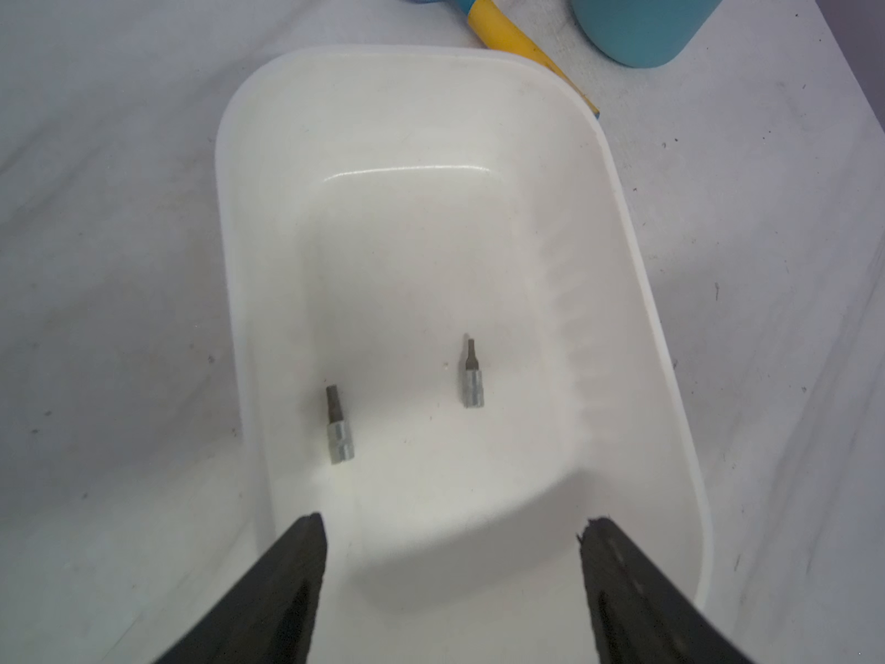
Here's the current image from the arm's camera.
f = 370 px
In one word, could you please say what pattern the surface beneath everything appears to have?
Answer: Marbled
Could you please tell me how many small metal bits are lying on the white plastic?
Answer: There are two small metal bits lying there.
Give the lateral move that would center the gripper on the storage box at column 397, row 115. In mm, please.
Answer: Left 31 millimetres
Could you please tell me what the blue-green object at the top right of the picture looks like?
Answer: It looks like the rounded end of a smooth blue-green container, cut off by the top edge of the picture.
